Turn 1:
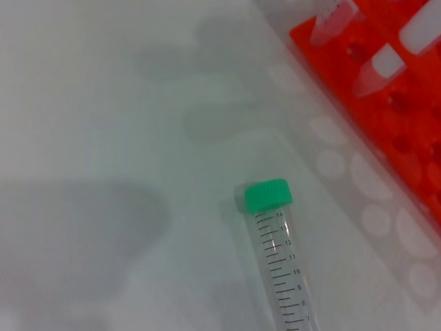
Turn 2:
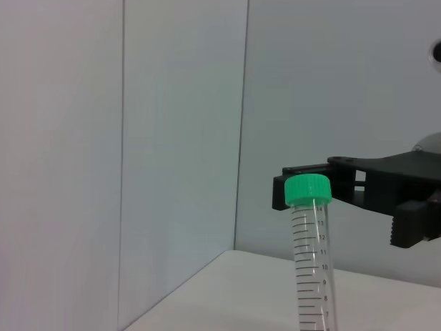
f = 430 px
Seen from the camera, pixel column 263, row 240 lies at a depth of 87.9 centimeters.
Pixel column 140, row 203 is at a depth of 55.9 centimeters.
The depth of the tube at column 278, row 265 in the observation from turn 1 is 18.7 centimeters.
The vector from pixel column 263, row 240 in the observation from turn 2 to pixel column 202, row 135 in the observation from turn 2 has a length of 29.1 centimeters.
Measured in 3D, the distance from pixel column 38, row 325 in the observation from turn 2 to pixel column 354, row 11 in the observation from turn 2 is 67.9 centimeters.
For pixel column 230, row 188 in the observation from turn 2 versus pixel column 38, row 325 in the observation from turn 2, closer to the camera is pixel column 38, row 325 in the observation from turn 2.
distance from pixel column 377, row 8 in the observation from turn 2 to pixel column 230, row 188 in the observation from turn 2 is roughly 41.0 centimeters
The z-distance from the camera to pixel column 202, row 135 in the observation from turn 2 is 70.2 centimeters.
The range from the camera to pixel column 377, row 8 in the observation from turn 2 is 75.1 centimeters.
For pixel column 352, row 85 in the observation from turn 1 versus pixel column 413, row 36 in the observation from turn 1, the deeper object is pixel column 352, row 85 in the observation from turn 1.
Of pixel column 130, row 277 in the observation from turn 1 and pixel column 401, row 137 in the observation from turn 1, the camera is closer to pixel column 130, row 277 in the observation from turn 1.
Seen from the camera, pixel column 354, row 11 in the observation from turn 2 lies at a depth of 76.4 centimeters.
